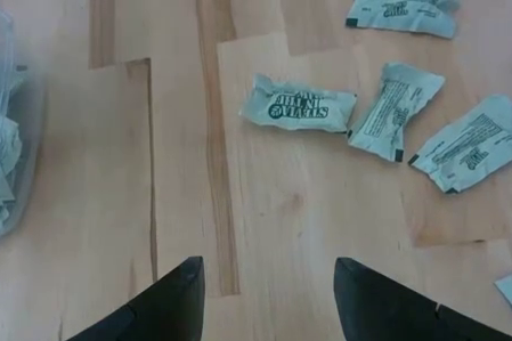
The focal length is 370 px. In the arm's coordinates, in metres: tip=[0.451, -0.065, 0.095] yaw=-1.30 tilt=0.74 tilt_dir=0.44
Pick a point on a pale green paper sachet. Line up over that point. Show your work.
Pale green paper sachet: pixel (291, 106)
Where the gripper would land: (282, 305)
Gap right in the picture: about 0.010 m
Gap up in the picture: about 0.106 m
Picture right, in the arm's axes = (cos(yaw), sin(yaw)) = (cos(-1.30), sin(-1.30)) = (0.267, -0.964)
Picture up, in the arm's axes = (-sin(yaw), cos(yaw)) = (0.964, 0.267)
Move = gap right * picture right + gap up * picture up = 0.010 * (0.267, -0.964) + 0.106 * (0.964, 0.267) = (0.105, 0.019) m
New position = tip + move = (0.451, -0.065) + (0.105, 0.019) = (0.556, -0.046) m
Length of the move = sqrt(0.105^2 + 0.019^2) = 0.107 m
Lined up before moving (within 0.02 m)? 0.107 >= 0.02, so no
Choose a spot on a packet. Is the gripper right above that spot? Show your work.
Packet: pixel (490, 136)
Where the gripper would land: (282, 305)
Gap right in the picture: about 0.109 m
Gap up in the picture: about 0.080 m
Picture right, in the arm's axes = (cos(yaw), sin(yaw)) = (cos(-1.30), sin(-1.30)) = (0.267, -0.964)
Picture up, in the arm's axes = (-sin(yaw), cos(yaw)) = (0.964, 0.267)
Move = gap right * picture right + gap up * picture up = 0.109 * (0.267, -0.964) + 0.080 * (0.964, 0.267) = (0.106, -0.084) m
New position = tip + move = (0.451, -0.065) + (0.106, -0.084) = (0.557, -0.149) m
Length of the move = sqrt(0.106^2 + (-0.084)^2) = 0.135 m
Lined up (within 0.02 m)? 0.135 >= 0.02, so no
